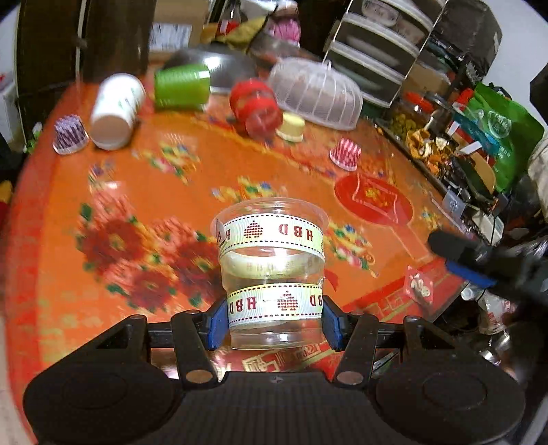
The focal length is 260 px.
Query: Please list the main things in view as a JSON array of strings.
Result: ["clear cup with patterned bands", "black gripper with blue-grey tips", "orange floral tabletop", "green cylindrical object", "red rounded object", "white ribbed object", "white cylindrical object", "stacked containers"]
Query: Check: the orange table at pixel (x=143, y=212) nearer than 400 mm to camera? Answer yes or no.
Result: Yes.
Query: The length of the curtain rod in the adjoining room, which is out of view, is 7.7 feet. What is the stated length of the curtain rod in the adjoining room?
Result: The curtain rod is stated to be 7.7 feet long.
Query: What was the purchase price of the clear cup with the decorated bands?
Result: The photo cannot show that.
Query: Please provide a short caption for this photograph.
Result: Gripper at a clear patterned cup
